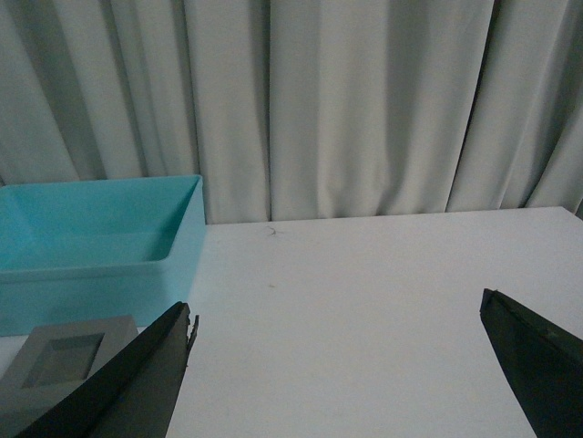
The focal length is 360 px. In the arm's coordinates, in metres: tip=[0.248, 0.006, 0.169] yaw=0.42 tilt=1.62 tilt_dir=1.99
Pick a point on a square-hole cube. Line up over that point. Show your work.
Square-hole cube: pixel (64, 360)
Where the gripper would land: below the image
Gap right in the image ≈ -0.224 m
Gap up in the image ≈ 0.157 m
Image right, in the arm's axes = (cos(yaw), sin(yaw)) = (cos(0.42), sin(0.42)) = (0.913, 0.408)
Image up, in the arm's axes = (-sin(yaw), cos(yaw)) = (-0.408, 0.913)
Move = gap right * image right + gap up * image up = -0.224 * (0.913, 0.408) + 0.157 * (-0.408, 0.913) = (-0.269, 0.052) m
Goal = tip + move = (0.248, 0.006) + (-0.269, 0.052) = (-0.021, 0.058) m
Distance to move = sqrt((-0.269)^2 + 0.052^2) = 0.274 m
Lined up before moving (within 0.02 m)? 0.274 >= 0.02, so no
